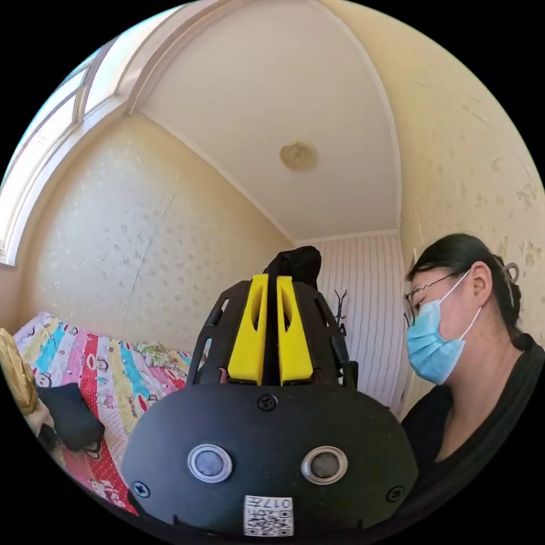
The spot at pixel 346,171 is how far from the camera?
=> The estimated depth of the spot at pixel 346,171 from the camera is 4.9 feet.
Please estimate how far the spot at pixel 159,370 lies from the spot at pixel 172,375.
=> Straight-line distance, the spot at pixel 159,370 to the spot at pixel 172,375: 0.3 feet.
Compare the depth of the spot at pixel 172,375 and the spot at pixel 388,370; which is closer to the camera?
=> In the depth comparison of the spot at pixel 172,375 and the spot at pixel 388,370, the closer one is the spot at pixel 172,375.
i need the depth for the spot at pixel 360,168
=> In camera coordinates, the spot at pixel 360,168 has a depth of 4.6 feet.
